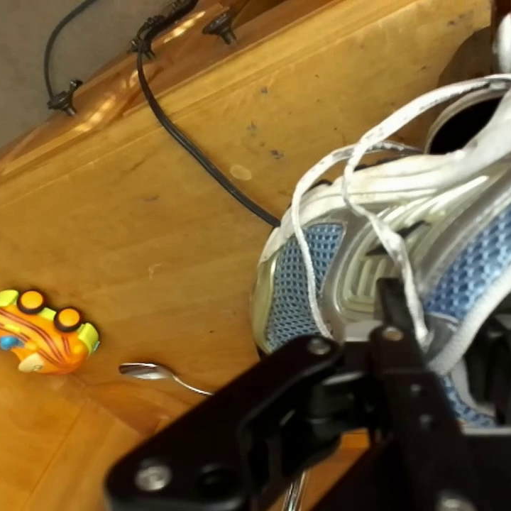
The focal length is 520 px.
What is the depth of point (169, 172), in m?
0.412
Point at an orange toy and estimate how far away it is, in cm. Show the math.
Location: (42, 332)
Edge pixels: (20, 370), (51, 307)
Size in pixels = √((51 − 20)² + (370 − 307)²) = 70 px
Actual size ≈ 7.6 cm
Depth = focal length × actual size / size in pixels = 520 × 7.6 / 70 = 56.5 cm
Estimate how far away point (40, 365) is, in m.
0.587
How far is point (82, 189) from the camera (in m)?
0.450
